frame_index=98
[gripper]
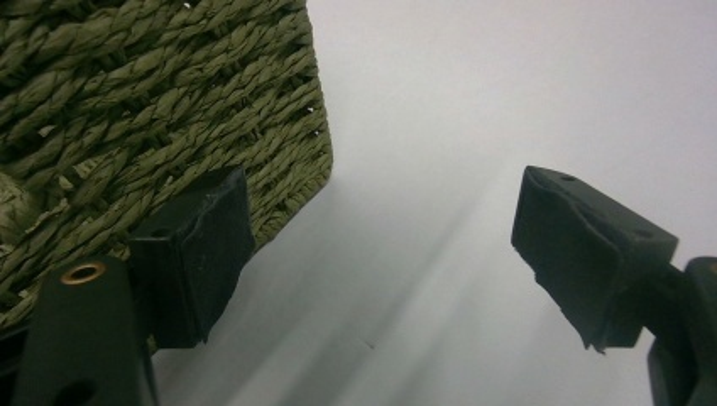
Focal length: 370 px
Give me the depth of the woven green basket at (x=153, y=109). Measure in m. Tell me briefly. About 0.093 metres.
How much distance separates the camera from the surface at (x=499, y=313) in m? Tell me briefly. Estimated at 0.134 metres.
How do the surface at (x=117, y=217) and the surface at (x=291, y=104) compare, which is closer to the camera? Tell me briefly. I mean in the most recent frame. The surface at (x=117, y=217).
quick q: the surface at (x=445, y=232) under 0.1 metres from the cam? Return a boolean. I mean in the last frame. false
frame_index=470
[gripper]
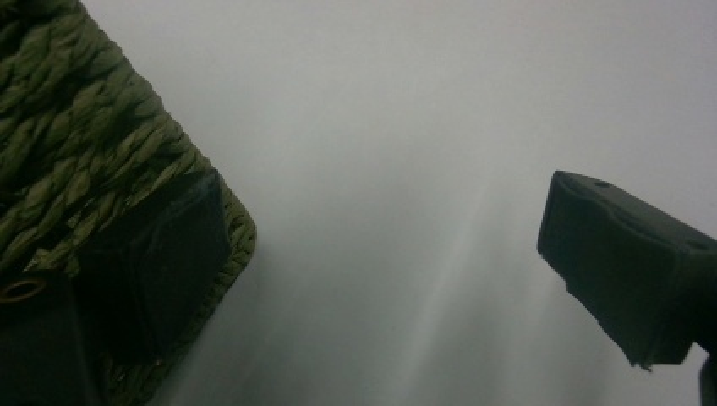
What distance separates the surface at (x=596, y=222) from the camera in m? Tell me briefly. Depth: 0.076 metres.
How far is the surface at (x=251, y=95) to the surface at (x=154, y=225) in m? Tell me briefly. Best guess: 0.116 metres.
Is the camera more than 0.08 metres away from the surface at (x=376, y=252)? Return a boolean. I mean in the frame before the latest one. true
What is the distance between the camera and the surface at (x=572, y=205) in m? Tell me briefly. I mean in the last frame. Approximately 0.082 metres.
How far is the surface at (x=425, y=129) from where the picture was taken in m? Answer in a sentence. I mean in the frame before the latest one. I'd say 0.187 metres.
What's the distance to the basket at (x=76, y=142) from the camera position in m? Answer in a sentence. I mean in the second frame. Its depth is about 0.063 metres.
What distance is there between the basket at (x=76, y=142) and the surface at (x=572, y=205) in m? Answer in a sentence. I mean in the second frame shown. It comes to 0.100 metres.
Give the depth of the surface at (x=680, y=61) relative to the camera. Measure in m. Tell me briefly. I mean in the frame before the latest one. About 0.213 metres.
